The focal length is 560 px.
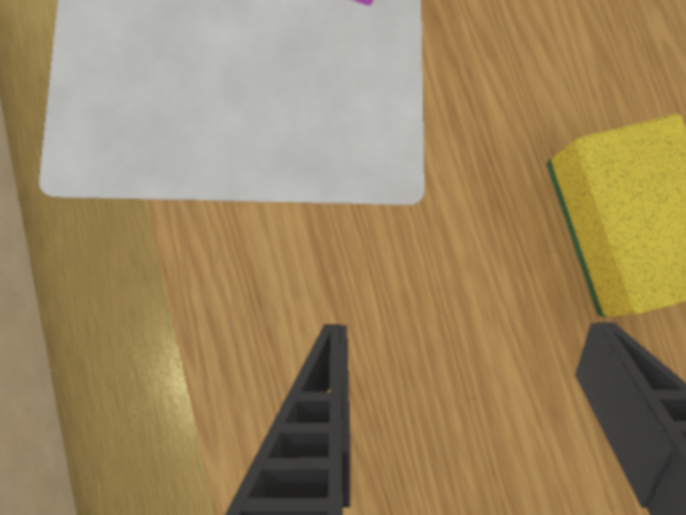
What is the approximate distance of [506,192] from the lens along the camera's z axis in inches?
13.42

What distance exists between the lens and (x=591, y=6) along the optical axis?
0.365 meters

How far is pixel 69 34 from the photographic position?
336mm

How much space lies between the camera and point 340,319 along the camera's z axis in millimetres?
322

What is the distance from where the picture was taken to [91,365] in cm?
91.0

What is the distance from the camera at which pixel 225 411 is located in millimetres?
309

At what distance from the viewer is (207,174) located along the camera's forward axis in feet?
1.078
